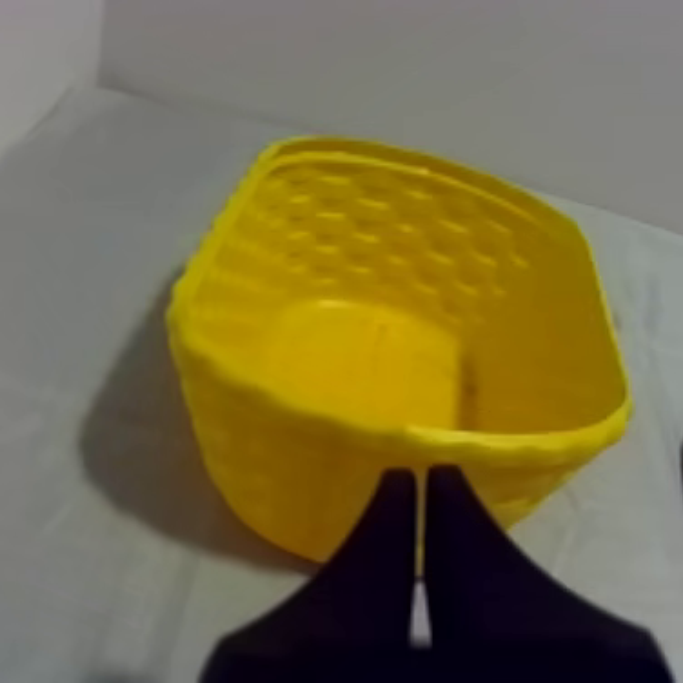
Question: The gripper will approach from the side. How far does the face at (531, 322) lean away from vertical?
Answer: 13°

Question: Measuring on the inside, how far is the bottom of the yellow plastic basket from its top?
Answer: 11.3 cm

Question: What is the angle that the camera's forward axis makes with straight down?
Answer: 50°

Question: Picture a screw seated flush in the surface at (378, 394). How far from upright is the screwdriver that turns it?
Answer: 1°

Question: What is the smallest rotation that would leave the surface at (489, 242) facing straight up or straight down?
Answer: 82°

